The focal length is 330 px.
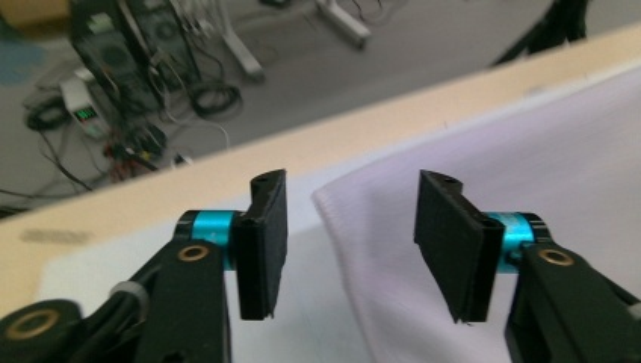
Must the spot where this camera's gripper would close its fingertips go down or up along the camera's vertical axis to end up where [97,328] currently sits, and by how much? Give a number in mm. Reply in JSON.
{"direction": "down", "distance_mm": 18}

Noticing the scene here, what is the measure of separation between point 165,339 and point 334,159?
294 millimetres

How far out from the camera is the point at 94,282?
25.5 cm

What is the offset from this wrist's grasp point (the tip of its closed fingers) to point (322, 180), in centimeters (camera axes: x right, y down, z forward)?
(-0.8, -0.8, 19.7)

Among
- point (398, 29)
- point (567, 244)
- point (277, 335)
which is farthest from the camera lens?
point (398, 29)

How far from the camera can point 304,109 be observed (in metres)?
1.39

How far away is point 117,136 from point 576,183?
4.762 feet

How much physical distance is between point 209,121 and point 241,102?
0.17 metres

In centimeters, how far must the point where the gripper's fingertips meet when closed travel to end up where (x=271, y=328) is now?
15.7

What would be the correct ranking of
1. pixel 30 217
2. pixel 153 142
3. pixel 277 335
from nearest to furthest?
pixel 277 335 → pixel 30 217 → pixel 153 142

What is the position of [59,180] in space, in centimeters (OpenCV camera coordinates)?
(-98.7, -0.3, 122.9)

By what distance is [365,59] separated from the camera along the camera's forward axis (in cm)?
159.9

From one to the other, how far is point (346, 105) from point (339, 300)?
4.034 feet

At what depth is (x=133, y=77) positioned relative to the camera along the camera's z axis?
1.32 m

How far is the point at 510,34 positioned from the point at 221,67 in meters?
1.49

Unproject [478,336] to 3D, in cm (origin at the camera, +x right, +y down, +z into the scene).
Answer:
(10.7, 10.5, 22.1)

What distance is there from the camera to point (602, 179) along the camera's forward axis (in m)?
0.30

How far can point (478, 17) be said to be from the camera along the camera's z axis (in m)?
1.81

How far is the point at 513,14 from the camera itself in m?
1.82

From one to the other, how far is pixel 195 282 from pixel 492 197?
289mm

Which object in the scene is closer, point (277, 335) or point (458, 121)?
point (277, 335)

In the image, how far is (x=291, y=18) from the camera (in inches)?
73.95

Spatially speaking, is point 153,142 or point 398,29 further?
point 398,29

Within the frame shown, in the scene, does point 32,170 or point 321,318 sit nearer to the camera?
point 321,318

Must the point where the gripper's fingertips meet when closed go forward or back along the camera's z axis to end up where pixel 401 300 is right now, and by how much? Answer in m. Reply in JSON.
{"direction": "forward", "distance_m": 0.125}

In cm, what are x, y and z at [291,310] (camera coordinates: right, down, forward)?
(-2.2, 9.3, 23.7)

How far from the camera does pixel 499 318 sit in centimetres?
22.7
